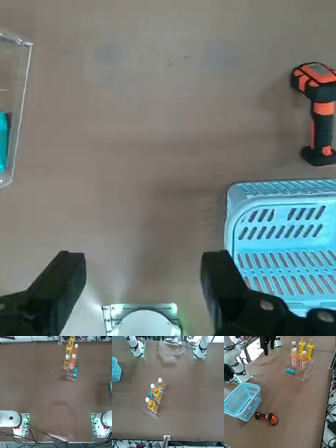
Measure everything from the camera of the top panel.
Of pixel [301, 148] and the barcode scanner at pixel [318, 102], which has the smaller depth? Answer in a sentence.
Between pixel [301, 148] and the barcode scanner at pixel [318, 102], the one more in the foreground is the barcode scanner at pixel [318, 102].

Next: depth of pixel [72, 246] minus depth of pixel [328, 313]. Answer in a sentence.
Compared with pixel [328, 313], pixel [72, 246] is farther from the lens by 22.6 inches.

Please tell me the depth of pixel [27, 242] as seen from the camera. Answer in a sentence.
Along the camera's viewing axis, pixel [27, 242] is 26.0 inches out.

Has pixel [228, 306] got more than 1.7 inches of space between it and the camera? (Y/N)
Y.

Tell me how far into the scene pixel [1, 128] sits, measured from the camera. Answer in a sentence.
Pixel [1, 128] is at a depth of 21.5 inches.

Say the depth of pixel [133, 212]. Answer in a sentence.
From the viewpoint of this photo, pixel [133, 212] is 25.0 inches away.

